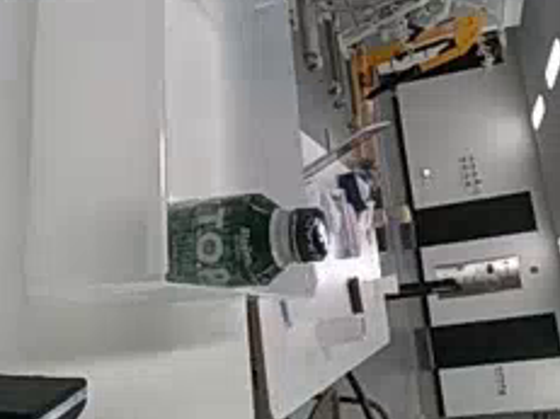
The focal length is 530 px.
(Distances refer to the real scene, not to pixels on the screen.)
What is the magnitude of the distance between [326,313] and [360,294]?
1.023 ft

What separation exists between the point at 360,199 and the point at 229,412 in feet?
4.042

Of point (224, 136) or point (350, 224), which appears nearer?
point (224, 136)

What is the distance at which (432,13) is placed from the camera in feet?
15.302

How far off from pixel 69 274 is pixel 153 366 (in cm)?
13.2

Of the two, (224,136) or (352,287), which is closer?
(224,136)

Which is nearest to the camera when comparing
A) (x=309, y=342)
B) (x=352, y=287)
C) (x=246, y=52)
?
(x=246, y=52)

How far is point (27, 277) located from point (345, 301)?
1154 millimetres

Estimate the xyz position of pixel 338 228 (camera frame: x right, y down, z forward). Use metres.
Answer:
(0.162, 0.052, 1.433)

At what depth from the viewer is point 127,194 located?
0.946 feet

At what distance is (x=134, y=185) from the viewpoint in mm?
287

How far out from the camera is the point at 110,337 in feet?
1.200

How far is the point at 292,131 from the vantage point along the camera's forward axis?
578mm

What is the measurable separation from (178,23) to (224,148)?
137mm

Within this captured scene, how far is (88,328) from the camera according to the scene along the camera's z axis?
0.348 meters

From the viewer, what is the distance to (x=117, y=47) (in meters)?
0.310

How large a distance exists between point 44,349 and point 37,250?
0.181ft

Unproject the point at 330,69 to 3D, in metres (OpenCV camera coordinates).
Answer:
(0.481, -1.316, 4.829)

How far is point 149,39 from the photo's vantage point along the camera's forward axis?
30.0cm

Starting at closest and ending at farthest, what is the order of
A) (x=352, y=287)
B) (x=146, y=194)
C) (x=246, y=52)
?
(x=146, y=194) < (x=246, y=52) < (x=352, y=287)

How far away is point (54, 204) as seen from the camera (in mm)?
309

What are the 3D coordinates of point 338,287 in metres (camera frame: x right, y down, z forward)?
(0.153, 0.198, 1.358)
